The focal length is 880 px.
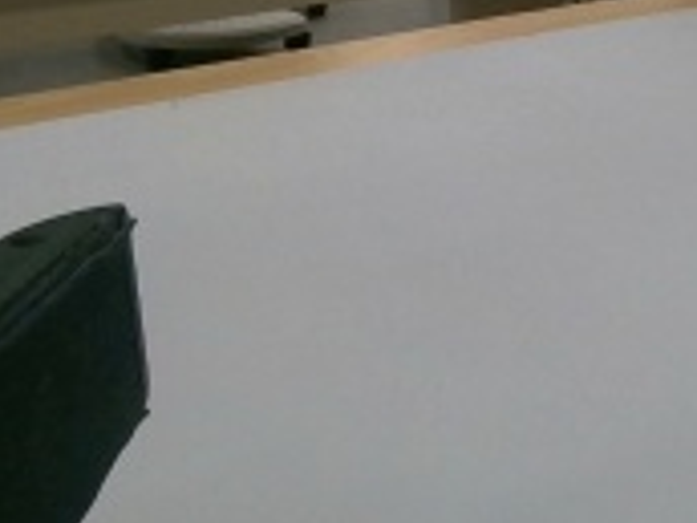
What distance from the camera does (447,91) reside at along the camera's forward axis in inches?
17.34

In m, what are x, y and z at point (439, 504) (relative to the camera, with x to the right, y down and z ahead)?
(0.023, 0.059, 0.220)

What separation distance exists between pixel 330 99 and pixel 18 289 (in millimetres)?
368

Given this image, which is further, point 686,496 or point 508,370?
point 508,370

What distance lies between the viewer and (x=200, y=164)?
38.4cm

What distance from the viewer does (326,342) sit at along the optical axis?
278 mm

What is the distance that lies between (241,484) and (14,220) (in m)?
0.17

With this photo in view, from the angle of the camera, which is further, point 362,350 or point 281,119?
point 281,119

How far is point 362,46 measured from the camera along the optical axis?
557 mm

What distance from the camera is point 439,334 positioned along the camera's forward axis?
0.905 feet

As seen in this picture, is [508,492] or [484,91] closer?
[508,492]

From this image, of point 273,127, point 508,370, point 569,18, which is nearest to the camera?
point 508,370

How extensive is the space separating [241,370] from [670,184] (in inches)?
7.54

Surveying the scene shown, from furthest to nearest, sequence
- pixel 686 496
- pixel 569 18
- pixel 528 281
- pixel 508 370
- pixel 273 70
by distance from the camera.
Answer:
pixel 569 18
pixel 273 70
pixel 528 281
pixel 508 370
pixel 686 496

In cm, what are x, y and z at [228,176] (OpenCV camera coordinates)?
(-4.9, -3.6, 37.5)

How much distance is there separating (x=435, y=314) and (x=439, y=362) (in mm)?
24

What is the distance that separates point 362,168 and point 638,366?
0.522 feet

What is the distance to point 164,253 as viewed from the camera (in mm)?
326

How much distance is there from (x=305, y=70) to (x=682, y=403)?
0.34m

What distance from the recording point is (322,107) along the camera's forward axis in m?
0.43

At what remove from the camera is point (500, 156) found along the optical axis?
37.7cm

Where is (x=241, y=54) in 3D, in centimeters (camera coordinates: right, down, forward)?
(-25.6, -50.3, 214.9)

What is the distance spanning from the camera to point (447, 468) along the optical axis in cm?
23.0
